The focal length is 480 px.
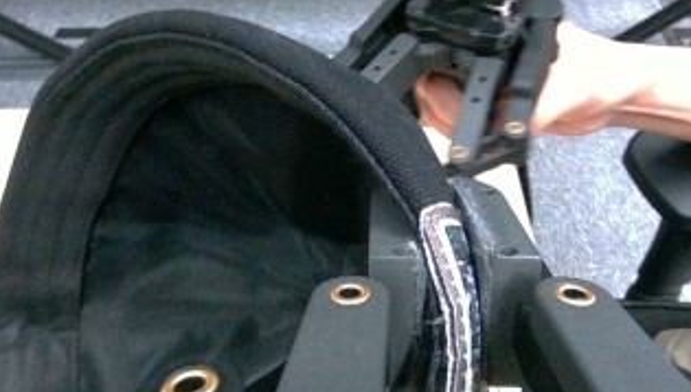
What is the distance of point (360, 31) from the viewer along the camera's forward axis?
0.221m

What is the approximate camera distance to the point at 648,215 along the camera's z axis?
1.063 metres

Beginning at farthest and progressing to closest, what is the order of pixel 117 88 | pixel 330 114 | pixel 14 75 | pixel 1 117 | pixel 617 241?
pixel 14 75 → pixel 617 241 → pixel 1 117 → pixel 117 88 → pixel 330 114

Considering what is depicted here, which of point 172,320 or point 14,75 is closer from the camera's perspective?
point 172,320

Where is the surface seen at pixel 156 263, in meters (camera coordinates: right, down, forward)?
(-0.079, 0.029, 0.210)

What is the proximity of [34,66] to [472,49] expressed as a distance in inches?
66.85

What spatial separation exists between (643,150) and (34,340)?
39.0 centimetres

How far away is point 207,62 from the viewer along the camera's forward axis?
0.135 m

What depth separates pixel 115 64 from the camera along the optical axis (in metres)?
0.154

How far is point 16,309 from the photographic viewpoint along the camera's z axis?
198mm

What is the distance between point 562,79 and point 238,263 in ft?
0.596

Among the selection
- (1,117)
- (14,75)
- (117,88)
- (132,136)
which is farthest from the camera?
(14,75)

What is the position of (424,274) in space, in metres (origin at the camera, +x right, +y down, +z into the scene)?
(0.015, 0.014, 0.087)

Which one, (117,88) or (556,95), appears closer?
(117,88)

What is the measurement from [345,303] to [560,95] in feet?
0.668

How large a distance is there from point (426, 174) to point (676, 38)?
1695mm

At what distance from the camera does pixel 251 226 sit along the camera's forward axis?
20.2 centimetres

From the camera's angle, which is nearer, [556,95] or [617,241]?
[556,95]

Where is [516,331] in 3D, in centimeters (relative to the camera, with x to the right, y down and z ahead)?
(3.0, 2.4, 8.2)

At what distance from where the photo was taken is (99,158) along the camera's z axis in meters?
0.195

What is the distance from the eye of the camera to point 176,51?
0.136 metres

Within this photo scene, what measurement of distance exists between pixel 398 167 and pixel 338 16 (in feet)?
5.063

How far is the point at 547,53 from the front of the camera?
7.47 inches
